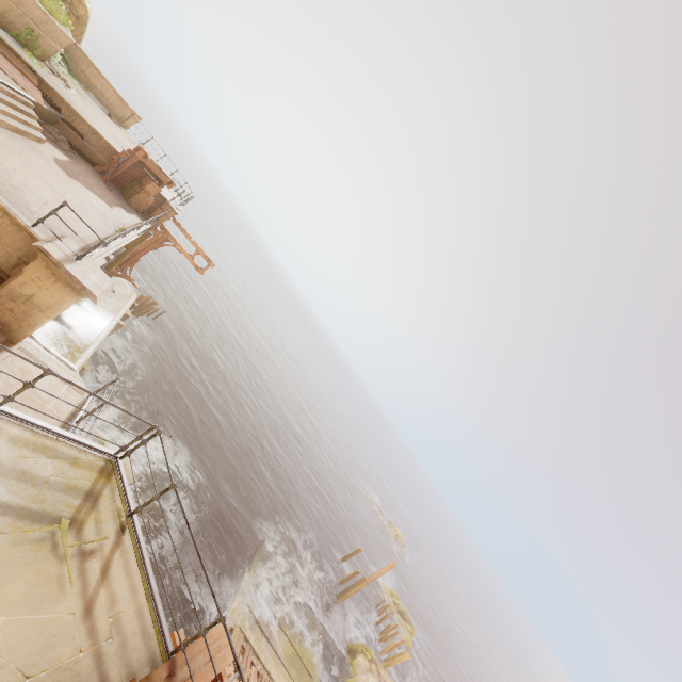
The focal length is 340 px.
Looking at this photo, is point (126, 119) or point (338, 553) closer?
point (126, 119)

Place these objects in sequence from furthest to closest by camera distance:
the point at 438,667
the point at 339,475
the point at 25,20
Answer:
the point at 339,475 > the point at 438,667 > the point at 25,20

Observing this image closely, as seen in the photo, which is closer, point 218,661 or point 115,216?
point 218,661

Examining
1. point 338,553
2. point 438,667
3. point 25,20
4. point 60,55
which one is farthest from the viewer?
point 438,667

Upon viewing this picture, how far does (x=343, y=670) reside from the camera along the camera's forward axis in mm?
22188

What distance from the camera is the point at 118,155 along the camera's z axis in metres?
14.5

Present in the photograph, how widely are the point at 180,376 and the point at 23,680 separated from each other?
88.2 ft

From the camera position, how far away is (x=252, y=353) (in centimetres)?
5494

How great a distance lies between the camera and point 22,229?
304 inches

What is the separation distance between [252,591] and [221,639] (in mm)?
15159

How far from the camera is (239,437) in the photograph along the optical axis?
103 feet

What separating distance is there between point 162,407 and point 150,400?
102 centimetres

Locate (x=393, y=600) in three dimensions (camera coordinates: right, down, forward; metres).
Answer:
(5.89, 28.99, 38.09)

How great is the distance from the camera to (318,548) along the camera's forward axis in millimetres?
31672

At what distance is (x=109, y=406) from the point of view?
1834 centimetres

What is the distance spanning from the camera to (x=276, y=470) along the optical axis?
3431 centimetres

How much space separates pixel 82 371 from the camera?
17.4m

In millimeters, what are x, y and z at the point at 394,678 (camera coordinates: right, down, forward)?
(4611, 28899, 29219)

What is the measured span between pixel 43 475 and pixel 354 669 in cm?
2644

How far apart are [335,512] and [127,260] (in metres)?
36.7

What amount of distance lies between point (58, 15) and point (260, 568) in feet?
88.6

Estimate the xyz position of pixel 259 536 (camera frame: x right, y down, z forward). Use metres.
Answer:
(-5.80, 13.91, 24.25)

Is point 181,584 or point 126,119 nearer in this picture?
point 181,584
